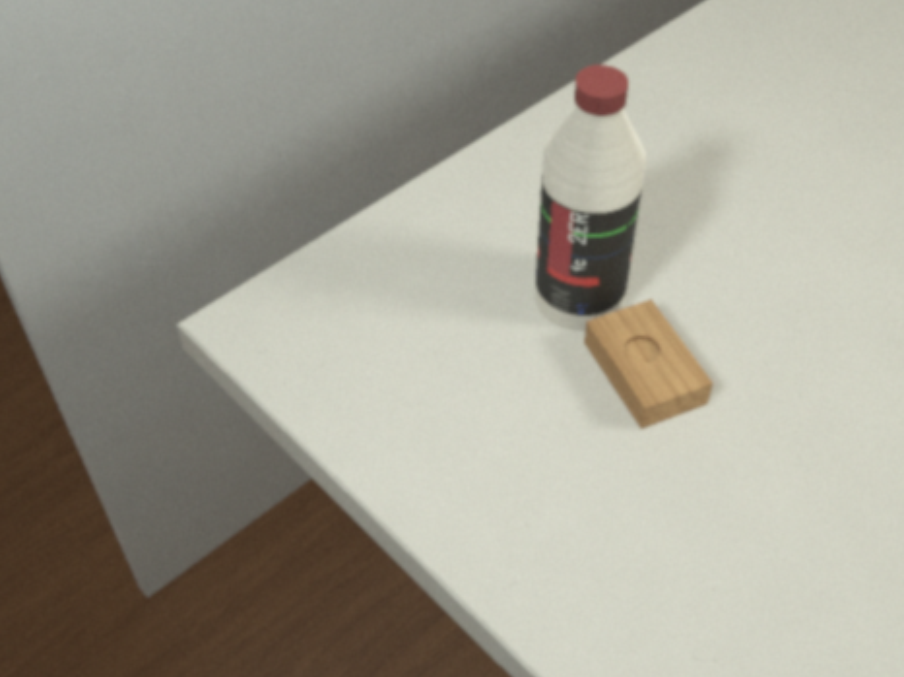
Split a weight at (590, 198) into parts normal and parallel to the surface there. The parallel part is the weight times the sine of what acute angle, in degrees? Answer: 89 degrees
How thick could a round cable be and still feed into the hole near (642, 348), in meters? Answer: 0.023 m
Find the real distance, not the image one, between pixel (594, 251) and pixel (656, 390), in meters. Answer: 0.093 m
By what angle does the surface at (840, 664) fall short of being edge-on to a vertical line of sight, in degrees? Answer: 90 degrees
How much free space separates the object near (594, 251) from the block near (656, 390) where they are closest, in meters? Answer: 0.007 m
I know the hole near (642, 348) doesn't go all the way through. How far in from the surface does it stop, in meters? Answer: 0.004 m
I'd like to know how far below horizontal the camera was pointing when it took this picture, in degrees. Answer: 50 degrees
